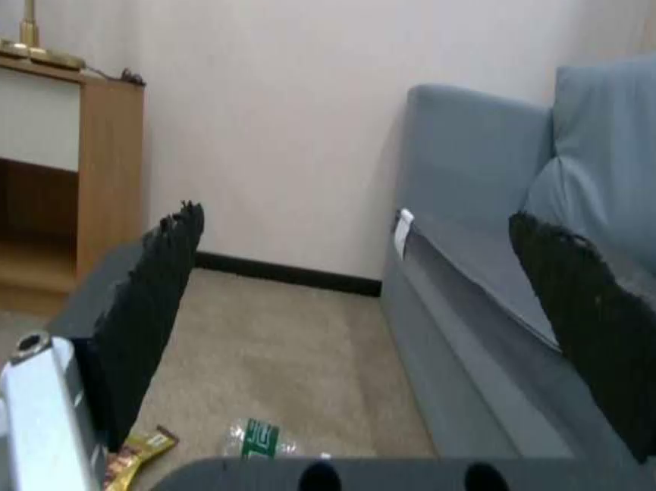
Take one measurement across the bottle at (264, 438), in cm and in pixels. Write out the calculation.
Physical size ≈ 12.4 cm
Opposite edges: (224, 438), (290, 438)
Size in pixels = 290 - 224 = 66 px
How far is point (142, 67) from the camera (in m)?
1.180
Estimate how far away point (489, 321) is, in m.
0.546
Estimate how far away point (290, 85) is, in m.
1.227
